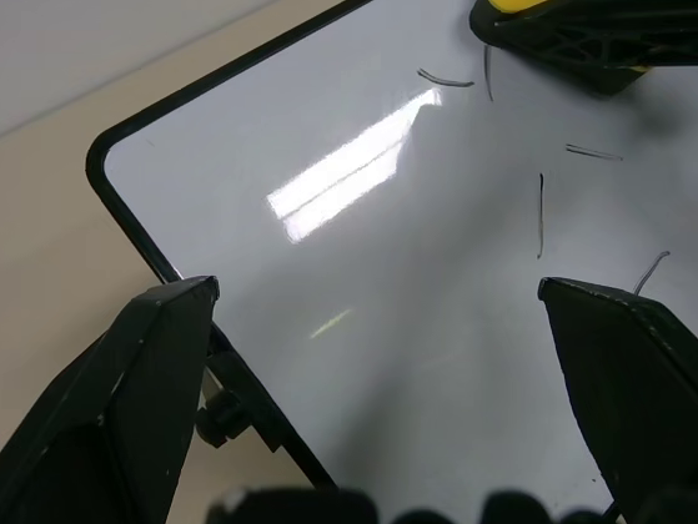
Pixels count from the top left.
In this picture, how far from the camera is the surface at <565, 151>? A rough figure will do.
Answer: around 18 centimeters
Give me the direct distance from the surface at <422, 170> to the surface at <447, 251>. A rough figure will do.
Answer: around 3 centimeters
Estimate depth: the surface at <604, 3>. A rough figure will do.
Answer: around 14 centimeters
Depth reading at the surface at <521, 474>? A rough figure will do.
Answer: around 15 centimeters
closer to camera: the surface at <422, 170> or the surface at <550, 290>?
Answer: the surface at <550, 290>
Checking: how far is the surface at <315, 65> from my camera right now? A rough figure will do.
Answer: around 16 centimeters
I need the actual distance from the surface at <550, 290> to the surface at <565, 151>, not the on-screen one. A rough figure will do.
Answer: around 10 centimeters
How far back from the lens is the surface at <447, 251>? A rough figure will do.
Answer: around 16 centimeters
